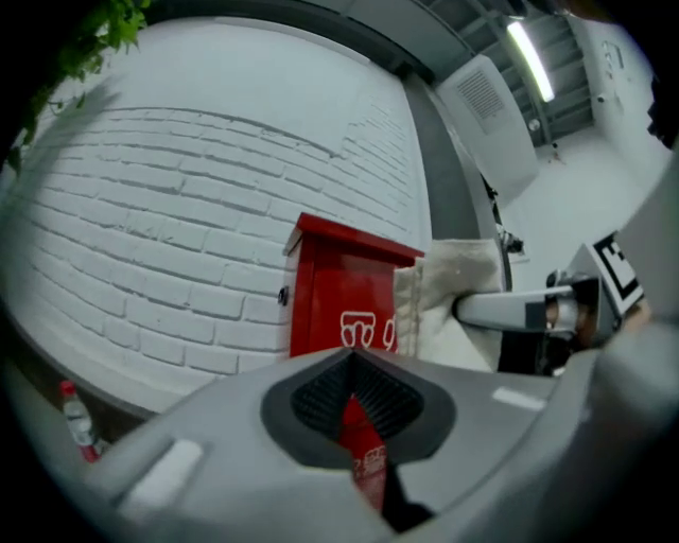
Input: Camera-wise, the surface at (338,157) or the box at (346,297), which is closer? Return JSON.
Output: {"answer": "box at (346,297)"}
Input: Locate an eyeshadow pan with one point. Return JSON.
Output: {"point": null}
